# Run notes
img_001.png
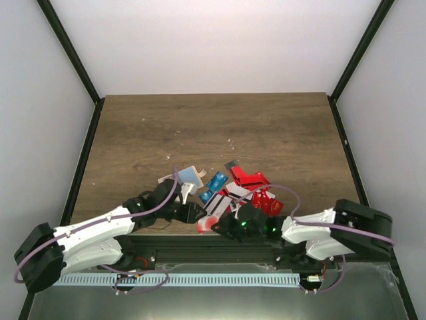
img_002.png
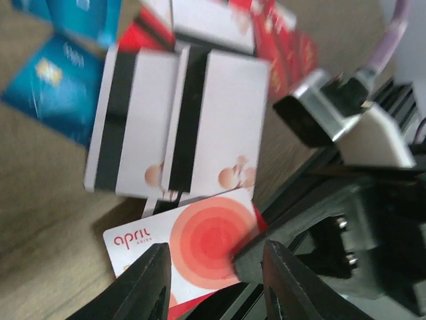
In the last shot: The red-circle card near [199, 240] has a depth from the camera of 0.15 m.
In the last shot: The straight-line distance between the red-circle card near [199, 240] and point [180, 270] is 0.02 m.
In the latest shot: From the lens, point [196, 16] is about 0.21 m away.
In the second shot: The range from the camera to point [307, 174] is 0.18 m.
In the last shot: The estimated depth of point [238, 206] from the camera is 0.15 m.
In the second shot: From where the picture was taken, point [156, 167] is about 0.15 m away.
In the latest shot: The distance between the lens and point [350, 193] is 0.14 m.
